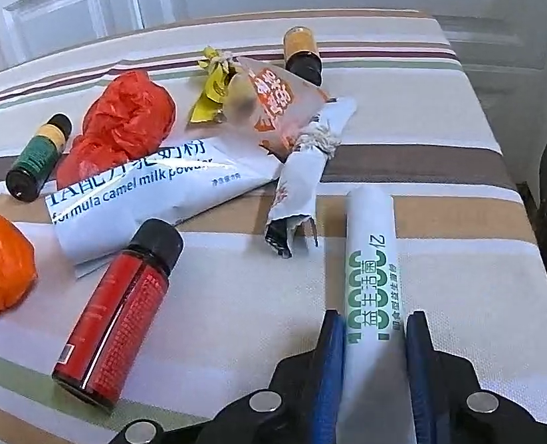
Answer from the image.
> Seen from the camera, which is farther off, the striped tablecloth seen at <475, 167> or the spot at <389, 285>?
striped tablecloth seen at <475, 167>
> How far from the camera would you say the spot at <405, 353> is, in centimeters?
10.5
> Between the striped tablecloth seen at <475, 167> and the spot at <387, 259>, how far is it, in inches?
3.1
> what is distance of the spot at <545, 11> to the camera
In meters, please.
0.550
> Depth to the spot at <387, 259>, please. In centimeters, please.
13.0
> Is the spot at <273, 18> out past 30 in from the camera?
No
